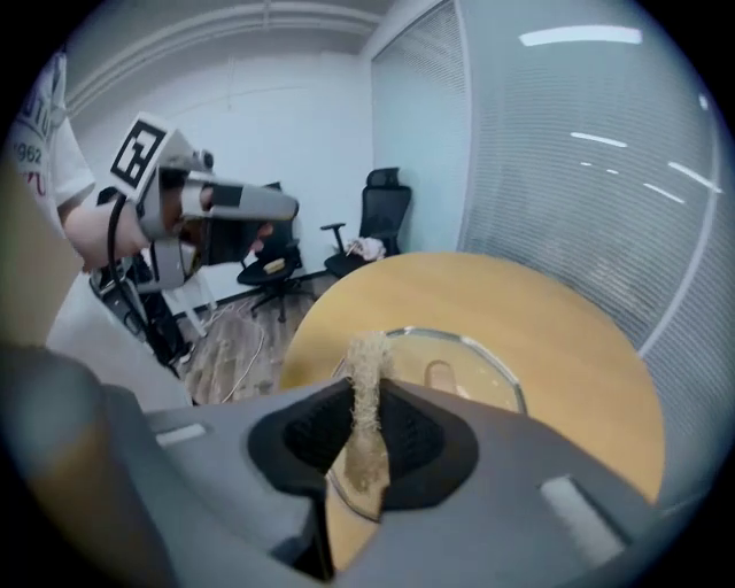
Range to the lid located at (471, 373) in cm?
25 cm
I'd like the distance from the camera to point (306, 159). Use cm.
141 cm
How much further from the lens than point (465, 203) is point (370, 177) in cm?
48 cm
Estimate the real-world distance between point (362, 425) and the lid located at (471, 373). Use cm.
23 cm
